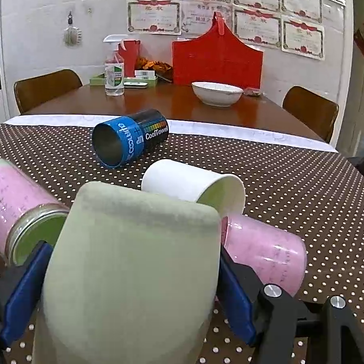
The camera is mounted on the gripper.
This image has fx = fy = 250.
### Note to self: check how much farther the point at (73, 82) is from the camera than the point at (154, 242).
Approx. 88.0 centimetres.

### Note to self: check how much farther the point at (144, 80) is from the camera than the green cup near (126, 292).
Approx. 91.4 centimetres.

### Note to self: check how much farther the point at (245, 100) is from the camera than the point at (211, 170).
Approx. 51.9 centimetres.

### Note to self: check how much farther the point at (28, 18) is from the camera than the point at (78, 315).
Approx. 93.8 centimetres.

### I need the actual distance from the green cup near (126, 292) to the point at (78, 315), not the on-screen one.
Approx. 2.0 centimetres.

